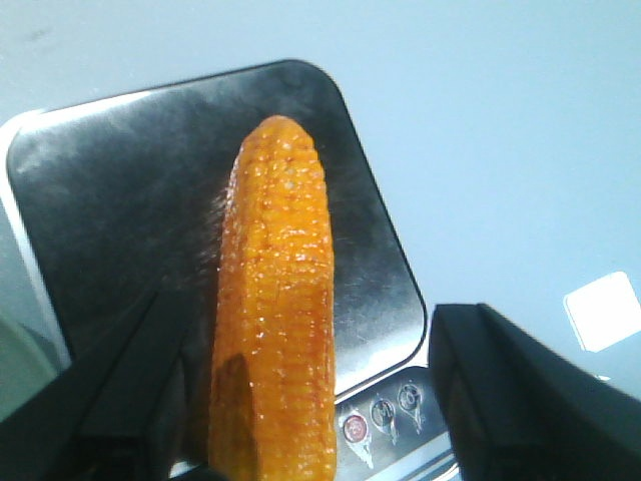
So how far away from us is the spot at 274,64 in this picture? About 21.7 centimeters
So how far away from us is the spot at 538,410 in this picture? About 7.9 centimeters
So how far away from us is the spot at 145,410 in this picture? About 7.5 centimeters
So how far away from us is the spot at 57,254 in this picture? About 17.4 centimeters
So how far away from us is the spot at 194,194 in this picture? About 19.3 centimeters
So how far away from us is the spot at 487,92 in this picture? About 30.3 centimeters
